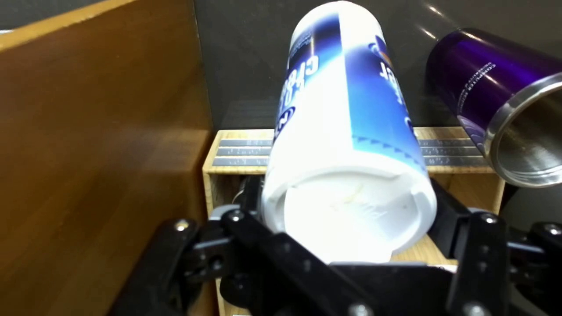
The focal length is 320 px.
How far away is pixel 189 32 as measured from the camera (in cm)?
31.0

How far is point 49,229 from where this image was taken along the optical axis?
131mm

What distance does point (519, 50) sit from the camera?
246mm

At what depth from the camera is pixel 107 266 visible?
17.2 centimetres

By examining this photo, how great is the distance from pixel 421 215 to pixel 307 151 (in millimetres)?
56

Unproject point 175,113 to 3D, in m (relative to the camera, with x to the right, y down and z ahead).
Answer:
(-0.089, -0.038, 0.271)

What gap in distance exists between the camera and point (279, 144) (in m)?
0.151

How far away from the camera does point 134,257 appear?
7.97 inches

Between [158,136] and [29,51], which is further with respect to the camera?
[158,136]

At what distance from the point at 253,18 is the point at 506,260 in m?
0.305

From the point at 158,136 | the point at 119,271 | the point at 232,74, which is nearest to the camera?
the point at 119,271

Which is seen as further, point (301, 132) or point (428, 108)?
point (428, 108)

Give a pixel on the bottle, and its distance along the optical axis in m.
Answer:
(325, 101), 0.152 m

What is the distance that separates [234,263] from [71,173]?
0.087m

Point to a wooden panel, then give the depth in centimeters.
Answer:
(110, 132), 17.4 centimeters

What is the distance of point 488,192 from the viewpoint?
1.077 ft

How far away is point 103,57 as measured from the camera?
0.548ft

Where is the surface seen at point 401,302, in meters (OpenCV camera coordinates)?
(0.031, 0.037, 0.083)

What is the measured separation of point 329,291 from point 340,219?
66 millimetres
